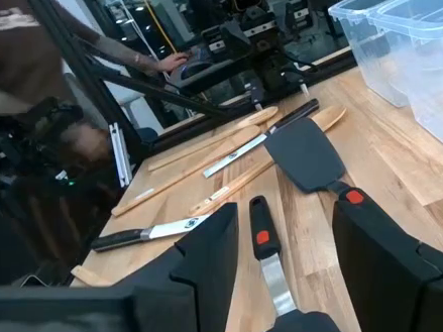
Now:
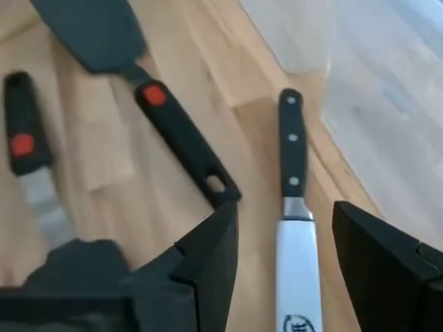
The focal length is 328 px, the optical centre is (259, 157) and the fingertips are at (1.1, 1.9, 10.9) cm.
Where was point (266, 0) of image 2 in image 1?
out of view
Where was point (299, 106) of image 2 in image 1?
out of view
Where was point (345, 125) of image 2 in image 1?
out of view
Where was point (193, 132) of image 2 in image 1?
[390, 224]
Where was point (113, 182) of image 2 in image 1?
[323, 269]
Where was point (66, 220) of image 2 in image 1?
[290, 295]
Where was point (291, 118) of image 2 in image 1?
out of view
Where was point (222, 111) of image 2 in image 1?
[416, 210]
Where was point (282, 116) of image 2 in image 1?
out of view
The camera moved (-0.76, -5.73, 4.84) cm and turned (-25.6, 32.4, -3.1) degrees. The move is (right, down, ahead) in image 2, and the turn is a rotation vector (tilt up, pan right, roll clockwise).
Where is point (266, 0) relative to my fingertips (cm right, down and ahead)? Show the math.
Same point in image 1: out of view, so can't triangulate
Depth by eye ≈ 31.0 cm
Right of the camera = (x - centre x) * depth / focal length = (266 - 259) * 31.0 / 328 = 0.7 cm
Down from the camera = (y - centre y) * depth / focal length = (0 - 157) * 31.0 / 328 = -14.8 cm
Offset = (right, down, depth) - fingertips = (0.7, -14.8, 31.0) - (1.1, 1.9, 10.9) = (-0.4, -16.7, 20.1) cm
Between the fingers? no
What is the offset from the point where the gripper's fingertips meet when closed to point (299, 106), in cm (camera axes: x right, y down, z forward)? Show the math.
Same point in image 1: out of view, so can't triangulate
Depth by eye ≈ 26.7 cm
Right of the camera = (x - centre x) * depth / focal length = (299 - 259) * 26.7 / 328 = 3.3 cm
Down from the camera = (y - centre y) * depth / focal length = (106 - 157) * 26.7 / 328 = -4.2 cm
Offset = (right, down, depth) - fingertips = (3.3, -4.2, 26.7) - (1.1, 1.9, 10.9) = (2.2, -6.1, 15.8) cm
Between the fingers? no
